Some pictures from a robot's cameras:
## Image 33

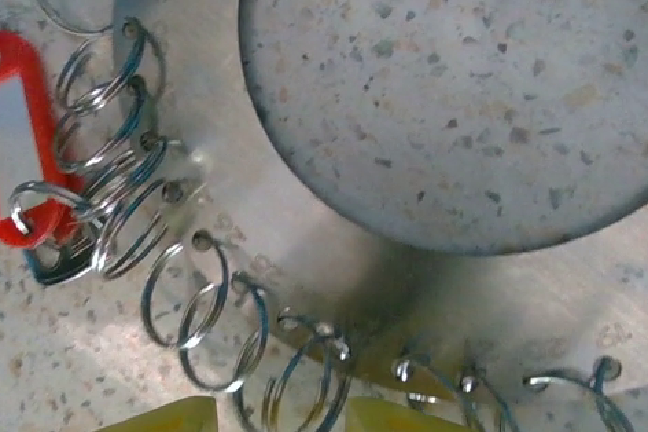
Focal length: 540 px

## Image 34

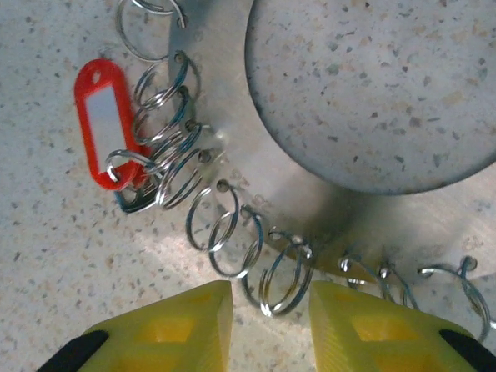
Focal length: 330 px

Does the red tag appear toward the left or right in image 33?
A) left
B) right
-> A
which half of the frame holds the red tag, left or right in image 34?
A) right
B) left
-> B
